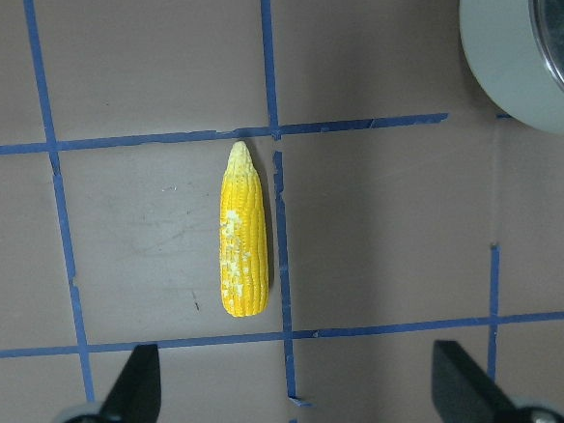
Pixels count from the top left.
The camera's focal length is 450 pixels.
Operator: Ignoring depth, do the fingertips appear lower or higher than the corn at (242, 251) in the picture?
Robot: lower
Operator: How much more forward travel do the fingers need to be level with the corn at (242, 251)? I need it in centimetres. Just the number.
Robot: 30.2
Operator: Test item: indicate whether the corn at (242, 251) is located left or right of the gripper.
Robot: left
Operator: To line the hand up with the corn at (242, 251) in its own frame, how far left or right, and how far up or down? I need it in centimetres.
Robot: left: 2.8; down: 3.6
